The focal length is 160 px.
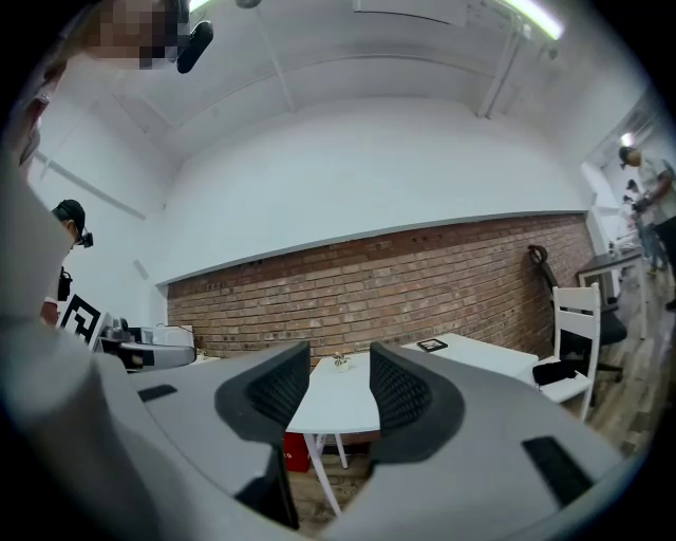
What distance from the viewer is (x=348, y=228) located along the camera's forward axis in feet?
2.94

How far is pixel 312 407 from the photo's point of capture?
39.0 cm

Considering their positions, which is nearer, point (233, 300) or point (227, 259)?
point (227, 259)

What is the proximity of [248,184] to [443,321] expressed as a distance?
1670 mm

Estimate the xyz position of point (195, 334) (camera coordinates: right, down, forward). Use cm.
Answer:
(-119.1, 55.3, 100.7)

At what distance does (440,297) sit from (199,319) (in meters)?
1.80

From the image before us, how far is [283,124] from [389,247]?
1.60m

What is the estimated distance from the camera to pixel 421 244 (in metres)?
0.96

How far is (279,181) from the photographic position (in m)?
1.04

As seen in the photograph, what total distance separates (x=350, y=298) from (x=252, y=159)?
4.651ft

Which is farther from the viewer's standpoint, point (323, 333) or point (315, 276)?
point (315, 276)

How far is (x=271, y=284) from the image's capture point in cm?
102.4

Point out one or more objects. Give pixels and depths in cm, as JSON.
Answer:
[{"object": "table", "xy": [343, 399], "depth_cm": 41.4}]

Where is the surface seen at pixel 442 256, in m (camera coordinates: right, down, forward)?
(0.668, -0.077, 0.927)

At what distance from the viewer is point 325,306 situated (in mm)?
947

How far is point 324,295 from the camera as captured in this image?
0.96 meters

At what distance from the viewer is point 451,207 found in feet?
2.80

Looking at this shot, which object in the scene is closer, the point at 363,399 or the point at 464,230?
the point at 363,399
